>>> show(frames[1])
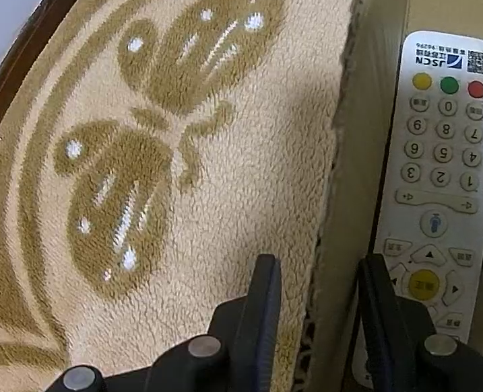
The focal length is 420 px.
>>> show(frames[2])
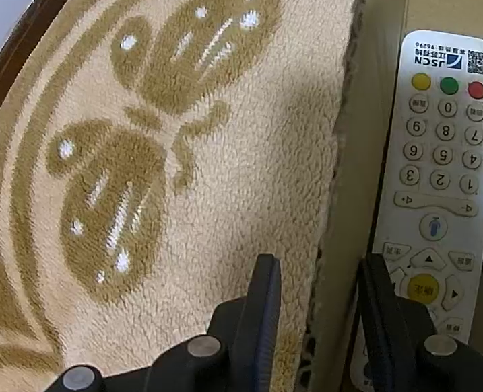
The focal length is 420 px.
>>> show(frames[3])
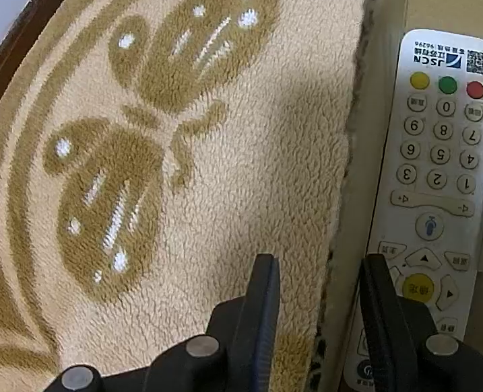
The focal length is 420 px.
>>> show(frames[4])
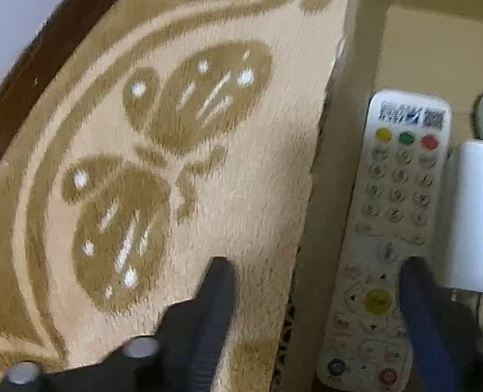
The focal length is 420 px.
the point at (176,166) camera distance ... 26.1 cm
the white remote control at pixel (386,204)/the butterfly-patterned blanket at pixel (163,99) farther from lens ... the butterfly-patterned blanket
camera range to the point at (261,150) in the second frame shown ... 19.7 cm
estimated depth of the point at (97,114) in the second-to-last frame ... 24.2 cm
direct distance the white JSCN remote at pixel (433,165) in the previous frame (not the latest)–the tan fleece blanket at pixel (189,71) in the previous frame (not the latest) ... 14.2 cm
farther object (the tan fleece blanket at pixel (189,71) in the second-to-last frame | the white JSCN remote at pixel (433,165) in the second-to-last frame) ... the tan fleece blanket
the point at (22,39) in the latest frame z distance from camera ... 94.6 cm
